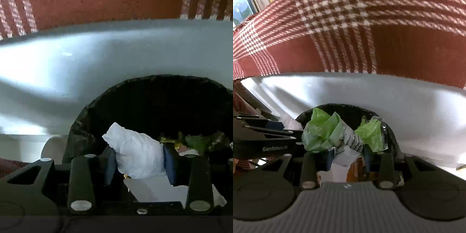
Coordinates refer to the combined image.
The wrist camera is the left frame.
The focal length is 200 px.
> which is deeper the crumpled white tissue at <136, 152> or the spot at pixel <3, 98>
The spot at pixel <3, 98> is further away.
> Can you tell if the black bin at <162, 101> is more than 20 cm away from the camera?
Yes
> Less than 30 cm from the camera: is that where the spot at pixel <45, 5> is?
Yes
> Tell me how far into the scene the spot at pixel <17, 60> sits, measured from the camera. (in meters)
The camera is 0.290 m from the spot at pixel <17, 60>.
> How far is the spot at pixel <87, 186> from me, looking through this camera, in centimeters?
I'd say 7.5 cm.
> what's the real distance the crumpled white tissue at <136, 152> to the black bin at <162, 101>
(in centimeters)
Roughly 19.7 cm in a straight line.
